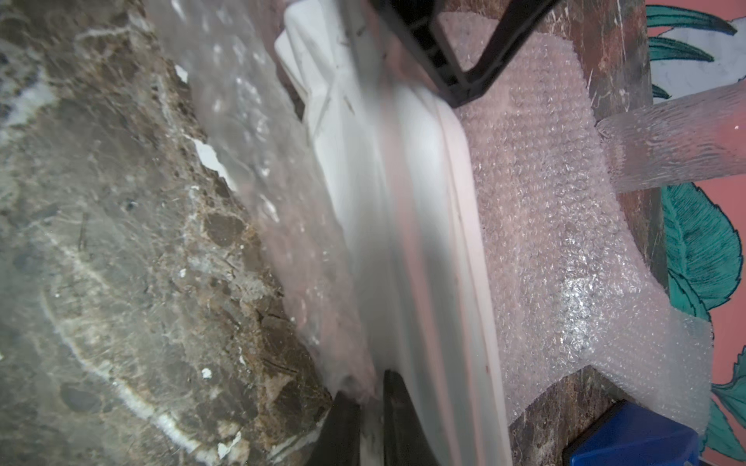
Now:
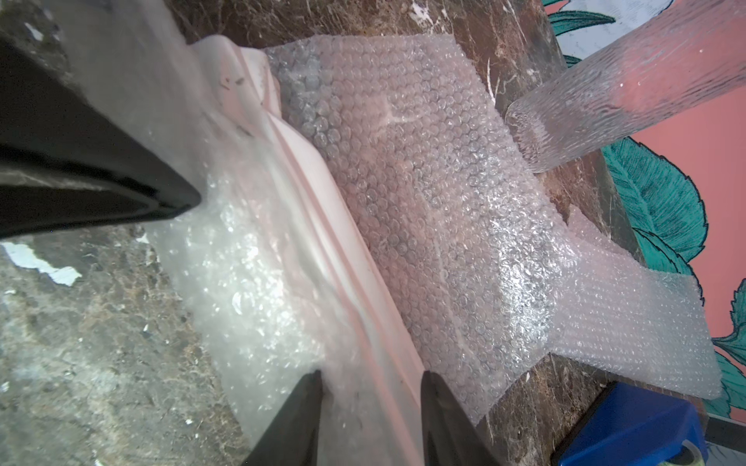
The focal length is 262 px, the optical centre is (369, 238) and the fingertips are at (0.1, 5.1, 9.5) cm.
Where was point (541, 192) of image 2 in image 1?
[620, 216]
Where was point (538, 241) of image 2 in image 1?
[608, 262]
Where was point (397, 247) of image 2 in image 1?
[491, 234]
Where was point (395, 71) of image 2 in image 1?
[520, 65]
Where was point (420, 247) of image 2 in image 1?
[507, 239]
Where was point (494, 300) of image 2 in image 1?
[553, 306]
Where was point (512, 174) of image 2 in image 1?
[597, 193]
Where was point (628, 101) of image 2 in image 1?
[737, 145]
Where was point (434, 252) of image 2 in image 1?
[515, 248]
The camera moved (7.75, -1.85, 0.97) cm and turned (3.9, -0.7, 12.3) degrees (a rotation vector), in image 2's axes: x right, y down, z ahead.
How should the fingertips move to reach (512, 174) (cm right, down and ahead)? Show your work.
In image 1: (597, 193)
Lens distortion: small
Corrected for the turn = (597, 193) rotated by (-3.9, 0.7, -12.3) degrees = (586, 163)
Disparity in x = 586 − 512 = 74 px
Pixels from centre = 586 − 369 = 217 px
Depth = (focal length × move right − pixels from centre × move ahead) / disparity = (262 × 7.75 − 217 × 0.97) / 74 = (2030.5 − 210.49) / 74 = 1820.01 / 74 = 24.6 cm
Right of the camera ≈ 13.5 cm
Down from the camera ≈ -5.7 cm
From the fingertips = (right, down, depth) − fingertips = (13.5, -5.7, 24.6) − (0.1, 5.1, 9.5) = (13.4, -10.8, 15.1) cm
If I closed now, would that point be between the fingertips? no
